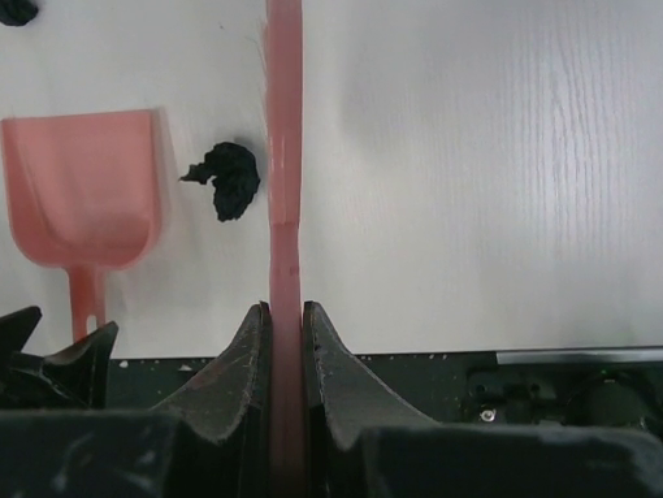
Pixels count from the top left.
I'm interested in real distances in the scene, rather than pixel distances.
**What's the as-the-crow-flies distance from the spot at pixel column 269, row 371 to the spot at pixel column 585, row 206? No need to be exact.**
approx 33 centimeters

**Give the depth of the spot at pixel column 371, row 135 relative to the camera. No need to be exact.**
Its depth is about 37 centimeters.

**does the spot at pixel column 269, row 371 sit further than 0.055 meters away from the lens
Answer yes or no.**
Yes.

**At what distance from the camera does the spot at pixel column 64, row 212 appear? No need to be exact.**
That's 44 centimeters.

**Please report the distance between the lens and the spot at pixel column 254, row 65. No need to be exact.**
Depth: 37 centimeters.

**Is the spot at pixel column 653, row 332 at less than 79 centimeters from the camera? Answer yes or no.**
Yes.

